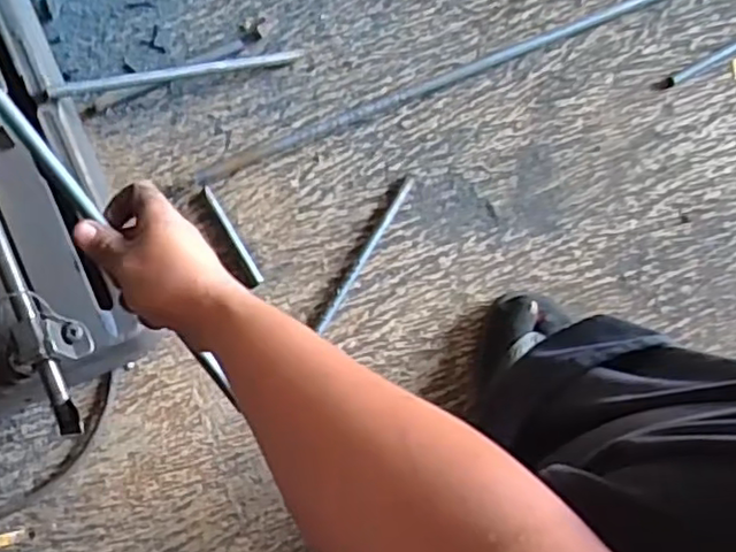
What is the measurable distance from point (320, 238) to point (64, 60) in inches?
12.45

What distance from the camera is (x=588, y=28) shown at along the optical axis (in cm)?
82.3

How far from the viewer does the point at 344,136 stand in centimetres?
75.4

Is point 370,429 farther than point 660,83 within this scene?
No

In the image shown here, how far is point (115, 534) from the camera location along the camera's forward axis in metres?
0.628

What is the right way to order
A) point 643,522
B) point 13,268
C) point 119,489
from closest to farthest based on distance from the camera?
point 643,522
point 13,268
point 119,489

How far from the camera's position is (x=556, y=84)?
2.639 ft

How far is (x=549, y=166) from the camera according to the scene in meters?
0.784

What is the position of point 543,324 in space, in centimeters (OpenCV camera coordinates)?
(16.2, 4.9, 70.4)

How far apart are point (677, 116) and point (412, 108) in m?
0.282

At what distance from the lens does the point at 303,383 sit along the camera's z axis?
0.359m

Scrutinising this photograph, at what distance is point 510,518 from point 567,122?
59.2 centimetres

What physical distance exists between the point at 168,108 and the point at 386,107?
0.735 feet

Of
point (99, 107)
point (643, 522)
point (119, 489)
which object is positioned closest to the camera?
point (643, 522)

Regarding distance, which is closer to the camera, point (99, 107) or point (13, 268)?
point (13, 268)

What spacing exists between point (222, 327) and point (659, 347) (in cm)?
28.2

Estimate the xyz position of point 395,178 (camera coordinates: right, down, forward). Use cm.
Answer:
(2.4, -9.6, 75.3)

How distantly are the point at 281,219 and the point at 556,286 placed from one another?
286 millimetres

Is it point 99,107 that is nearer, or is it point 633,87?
point 99,107

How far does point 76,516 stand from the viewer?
62.5 centimetres

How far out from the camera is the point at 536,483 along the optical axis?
0.306 m

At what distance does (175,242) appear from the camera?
439 millimetres

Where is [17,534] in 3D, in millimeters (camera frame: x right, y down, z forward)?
(-323, 238, 610)
